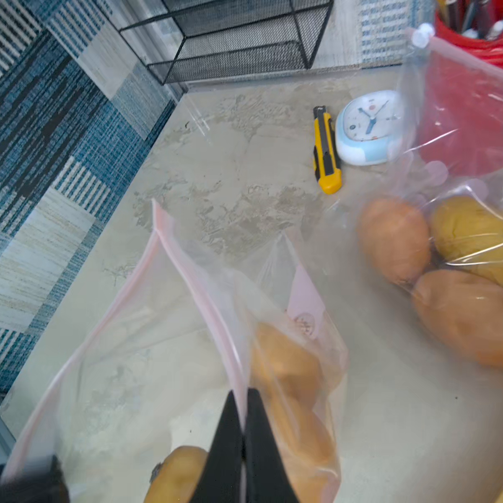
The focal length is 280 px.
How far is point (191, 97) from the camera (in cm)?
66.3
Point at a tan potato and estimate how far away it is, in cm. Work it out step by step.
Location: (394, 227)
Opposite edges: (388, 198), (401, 283)
Span in the image = sqrt((401 - 388)^2 + (283 - 198)^2) = 86 px
True span ≈ 8.6 cm
Depth = focal length * true span / span in the image = 280 * 8.6 / 86 = 28.0 cm
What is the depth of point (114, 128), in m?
0.620
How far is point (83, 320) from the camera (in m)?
0.490
